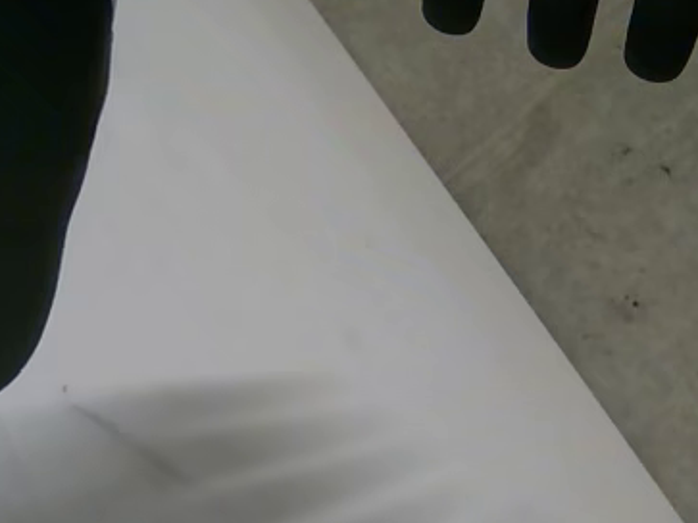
1. What's the depth of point (312, 20) in this frame (metres)? Leave out the unit.
0.800
2. Less than 0.5 m between the lens and point (570, 287)?
no
3. Could you check which is nearer to the camera, point (60, 414) or point (212, 395)?
point (60, 414)
4. Out of point (254, 510) and point (468, 197), which is closer in?
point (254, 510)
5. What's the range from the camera to point (506, 4) (metres)? Leave out the unit.
0.733
